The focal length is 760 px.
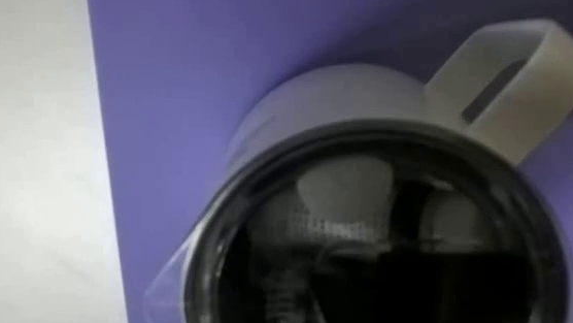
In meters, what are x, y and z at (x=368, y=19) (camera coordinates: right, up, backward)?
(0.025, 0.045, -0.250)

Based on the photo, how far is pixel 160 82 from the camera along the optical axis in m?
0.257

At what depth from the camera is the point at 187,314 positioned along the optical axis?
17.1cm

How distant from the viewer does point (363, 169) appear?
168 mm

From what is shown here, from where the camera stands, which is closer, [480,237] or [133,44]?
[480,237]

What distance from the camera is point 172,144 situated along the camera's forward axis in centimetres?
26.2

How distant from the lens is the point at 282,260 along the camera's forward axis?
177 millimetres

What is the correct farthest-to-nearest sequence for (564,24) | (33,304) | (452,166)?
1. (33,304)
2. (564,24)
3. (452,166)

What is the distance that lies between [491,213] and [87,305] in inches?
6.69

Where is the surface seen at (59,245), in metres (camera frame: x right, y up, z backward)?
(-0.085, -0.031, -0.273)

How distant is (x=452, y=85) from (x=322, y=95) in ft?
0.139

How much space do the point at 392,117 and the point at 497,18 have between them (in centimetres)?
10.1

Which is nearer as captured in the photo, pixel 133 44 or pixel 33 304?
pixel 133 44

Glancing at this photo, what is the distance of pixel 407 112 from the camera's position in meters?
0.171

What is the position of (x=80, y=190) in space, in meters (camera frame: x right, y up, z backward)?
(-0.074, -0.010, -0.268)

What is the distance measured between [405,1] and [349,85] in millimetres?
52

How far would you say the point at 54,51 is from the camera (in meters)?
0.256

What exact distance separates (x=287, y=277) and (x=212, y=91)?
98 mm

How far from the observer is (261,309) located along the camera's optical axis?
17.7 centimetres

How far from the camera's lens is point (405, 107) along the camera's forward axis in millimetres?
178

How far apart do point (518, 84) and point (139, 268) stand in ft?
0.514

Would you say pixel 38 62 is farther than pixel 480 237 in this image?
Yes

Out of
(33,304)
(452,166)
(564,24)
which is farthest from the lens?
(33,304)
